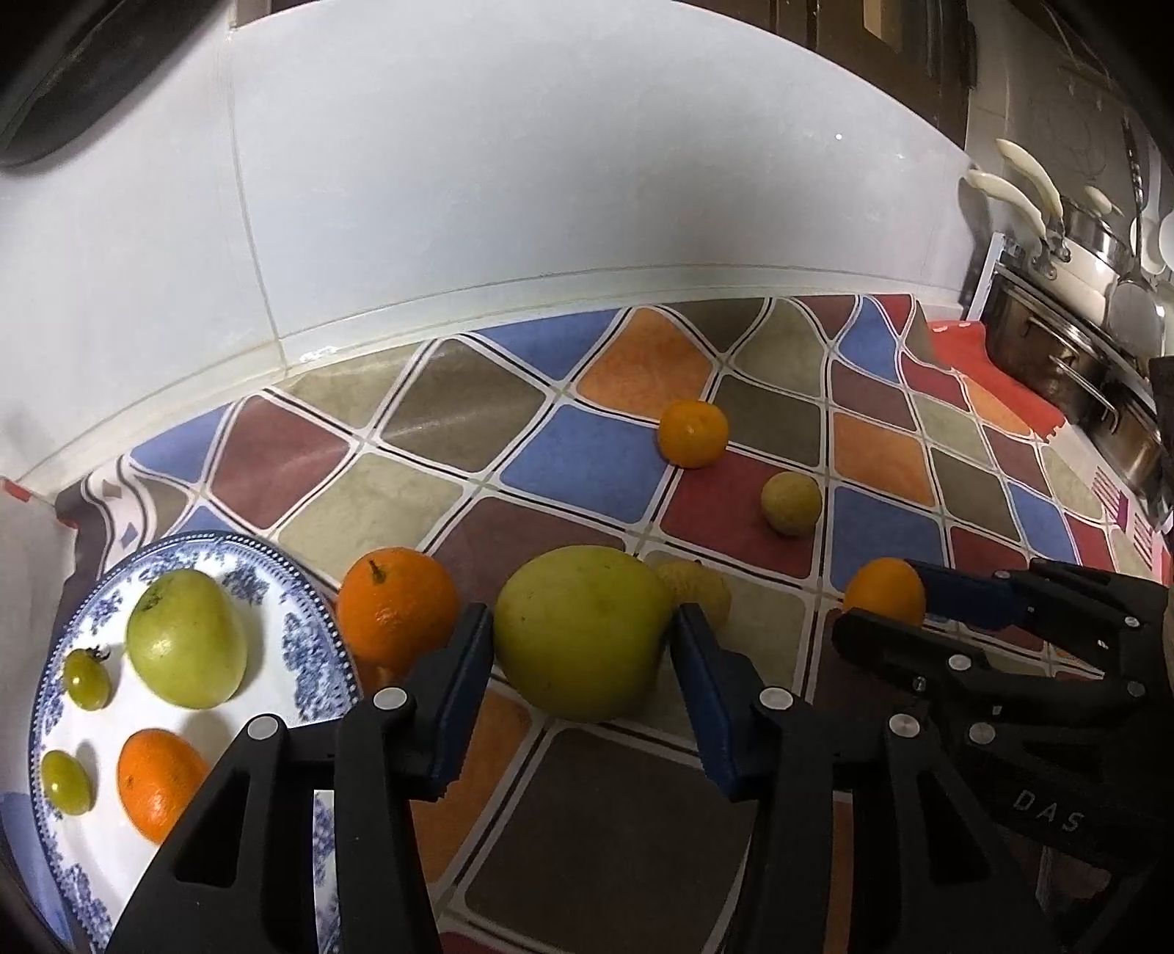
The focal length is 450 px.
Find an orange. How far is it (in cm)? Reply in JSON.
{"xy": [695, 428], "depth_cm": 19.7}
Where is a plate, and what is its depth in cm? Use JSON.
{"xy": [299, 674], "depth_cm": 12.3}
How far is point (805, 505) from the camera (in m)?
0.174
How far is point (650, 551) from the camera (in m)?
0.177
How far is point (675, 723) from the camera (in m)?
0.127
